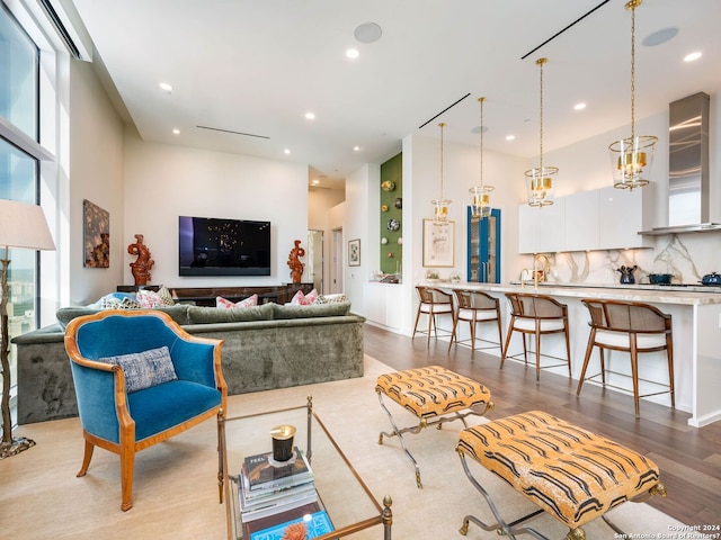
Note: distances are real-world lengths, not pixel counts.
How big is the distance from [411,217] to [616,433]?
403cm

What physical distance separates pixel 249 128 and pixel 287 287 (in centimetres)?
310

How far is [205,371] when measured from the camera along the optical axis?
2156 millimetres

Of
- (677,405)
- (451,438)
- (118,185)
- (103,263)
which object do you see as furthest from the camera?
(118,185)

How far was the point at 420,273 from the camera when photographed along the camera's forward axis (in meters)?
5.71

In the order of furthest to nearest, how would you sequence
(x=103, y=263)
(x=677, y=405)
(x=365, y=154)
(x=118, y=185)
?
1. (x=365, y=154)
2. (x=118, y=185)
3. (x=103, y=263)
4. (x=677, y=405)

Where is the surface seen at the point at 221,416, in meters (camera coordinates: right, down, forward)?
(-0.67, 0.71, 1.58)

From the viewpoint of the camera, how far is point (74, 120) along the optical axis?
3637mm

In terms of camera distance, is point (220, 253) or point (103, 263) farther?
point (220, 253)

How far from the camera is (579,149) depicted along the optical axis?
5984 mm

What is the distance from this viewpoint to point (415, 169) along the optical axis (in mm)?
5656

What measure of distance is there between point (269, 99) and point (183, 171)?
2952 millimetres

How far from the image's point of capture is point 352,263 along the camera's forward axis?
7910 mm

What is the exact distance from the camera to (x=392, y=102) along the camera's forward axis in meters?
4.54

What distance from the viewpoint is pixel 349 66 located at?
12.1 feet

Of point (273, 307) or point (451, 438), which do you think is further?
point (273, 307)

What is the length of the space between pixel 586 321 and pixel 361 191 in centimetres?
534

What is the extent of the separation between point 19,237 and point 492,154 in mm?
6761

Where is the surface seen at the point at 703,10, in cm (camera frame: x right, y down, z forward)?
(299, -227, 285)

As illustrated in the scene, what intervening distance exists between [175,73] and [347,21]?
7.37 ft

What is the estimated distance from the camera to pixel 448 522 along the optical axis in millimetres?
1498

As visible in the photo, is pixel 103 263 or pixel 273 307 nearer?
pixel 273 307

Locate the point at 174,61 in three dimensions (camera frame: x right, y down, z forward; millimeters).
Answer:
(-2067, -2317, 3621)
